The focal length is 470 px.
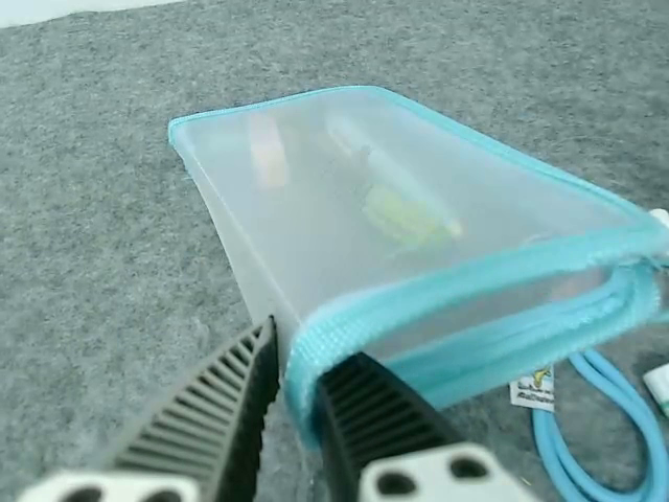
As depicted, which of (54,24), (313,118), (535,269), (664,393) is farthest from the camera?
(54,24)

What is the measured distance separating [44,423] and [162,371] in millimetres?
48

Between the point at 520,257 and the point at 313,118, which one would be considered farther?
the point at 313,118

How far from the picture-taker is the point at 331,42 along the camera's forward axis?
0.928 ft

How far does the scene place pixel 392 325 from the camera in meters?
0.112

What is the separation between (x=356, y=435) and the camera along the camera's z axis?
0.284ft

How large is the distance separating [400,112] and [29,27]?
0.251m

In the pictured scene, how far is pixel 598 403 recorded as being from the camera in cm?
17.9

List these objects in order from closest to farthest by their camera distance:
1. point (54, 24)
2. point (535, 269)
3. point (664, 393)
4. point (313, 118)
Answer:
point (535, 269), point (664, 393), point (313, 118), point (54, 24)

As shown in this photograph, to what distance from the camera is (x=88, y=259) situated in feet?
0.715

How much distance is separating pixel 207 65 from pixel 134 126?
58 millimetres

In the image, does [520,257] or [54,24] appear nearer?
[520,257]

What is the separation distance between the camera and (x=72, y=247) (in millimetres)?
222

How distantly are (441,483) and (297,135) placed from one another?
0.190 m

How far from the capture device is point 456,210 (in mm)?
187

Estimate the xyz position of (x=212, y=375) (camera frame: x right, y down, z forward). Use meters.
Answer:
(-0.026, 0.027, 0.103)

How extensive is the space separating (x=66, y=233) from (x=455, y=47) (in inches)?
9.09

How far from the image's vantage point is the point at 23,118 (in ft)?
0.867

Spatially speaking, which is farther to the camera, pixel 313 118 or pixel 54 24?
pixel 54 24

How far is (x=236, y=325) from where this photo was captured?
0.199 meters

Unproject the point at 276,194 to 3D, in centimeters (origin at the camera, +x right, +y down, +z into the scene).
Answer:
(-2.4, -2.5, 19.4)

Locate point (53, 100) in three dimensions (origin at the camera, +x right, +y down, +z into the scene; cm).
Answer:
(-15.9, -8.7, 27.0)

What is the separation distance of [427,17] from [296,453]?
10.04 inches
